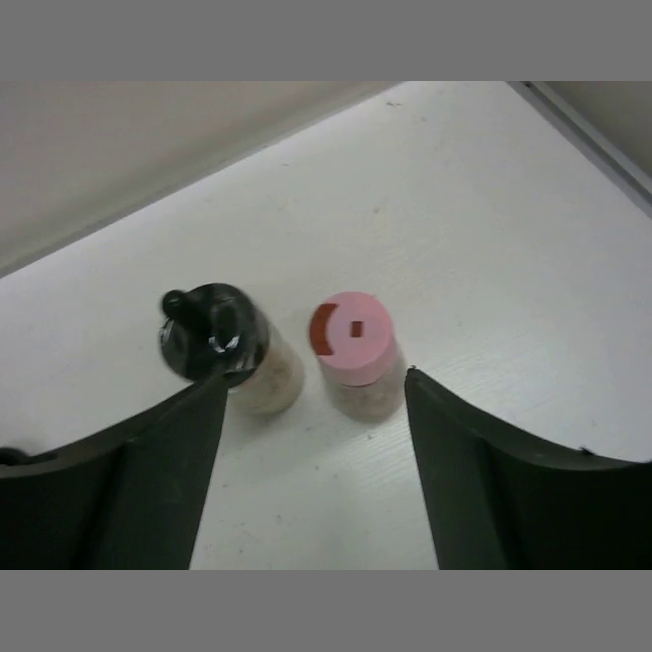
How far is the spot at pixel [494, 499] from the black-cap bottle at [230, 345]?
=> Around 17.8 centimeters
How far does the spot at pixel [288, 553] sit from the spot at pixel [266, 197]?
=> Around 32.1 centimeters
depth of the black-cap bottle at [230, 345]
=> Around 22.6 centimeters
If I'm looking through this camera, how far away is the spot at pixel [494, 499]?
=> Around 7.0 centimeters
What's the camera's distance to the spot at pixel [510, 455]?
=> Around 7.0 centimeters
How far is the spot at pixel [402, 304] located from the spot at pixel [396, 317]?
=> Around 1.3 centimeters
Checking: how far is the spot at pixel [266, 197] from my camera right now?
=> Around 40.9 centimeters
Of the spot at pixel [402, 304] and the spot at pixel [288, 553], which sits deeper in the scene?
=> The spot at pixel [402, 304]
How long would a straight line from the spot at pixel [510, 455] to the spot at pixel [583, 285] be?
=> Around 30.4 centimeters
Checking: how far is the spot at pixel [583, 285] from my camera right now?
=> Around 31.5 centimeters
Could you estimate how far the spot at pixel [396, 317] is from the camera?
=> Around 33.2 centimeters
